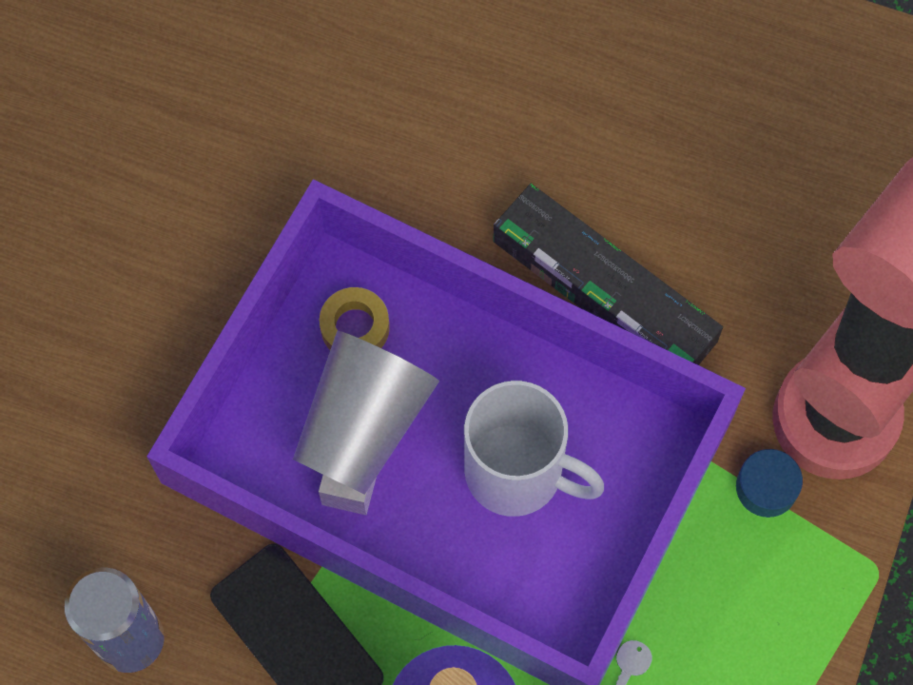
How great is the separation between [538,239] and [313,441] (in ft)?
0.871

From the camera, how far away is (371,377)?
1.461 m

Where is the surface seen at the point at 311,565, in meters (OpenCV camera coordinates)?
(-0.114, 0.175, 1.546)

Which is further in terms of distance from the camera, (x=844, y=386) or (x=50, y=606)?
(x=50, y=606)

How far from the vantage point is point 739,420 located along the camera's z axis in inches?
62.38

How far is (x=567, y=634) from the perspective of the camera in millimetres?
1523

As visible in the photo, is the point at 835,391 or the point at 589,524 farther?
the point at 589,524

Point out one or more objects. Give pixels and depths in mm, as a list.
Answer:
- can (114,619): 1396 mm
- cup (360,411): 1462 mm

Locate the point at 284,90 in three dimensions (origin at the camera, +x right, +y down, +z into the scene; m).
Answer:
(-0.147, -0.215, 1.686)

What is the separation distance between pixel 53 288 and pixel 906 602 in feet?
3.715

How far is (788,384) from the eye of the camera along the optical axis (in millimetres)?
1558

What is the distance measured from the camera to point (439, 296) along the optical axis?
1.618 metres

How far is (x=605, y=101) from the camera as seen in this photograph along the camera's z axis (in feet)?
5.515

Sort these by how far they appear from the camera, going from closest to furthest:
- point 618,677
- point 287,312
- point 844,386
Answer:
1. point 844,386
2. point 618,677
3. point 287,312

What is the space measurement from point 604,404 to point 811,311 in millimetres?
190

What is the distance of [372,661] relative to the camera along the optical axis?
4.958ft

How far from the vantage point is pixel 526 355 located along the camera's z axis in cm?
160.0

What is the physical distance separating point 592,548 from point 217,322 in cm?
35.8
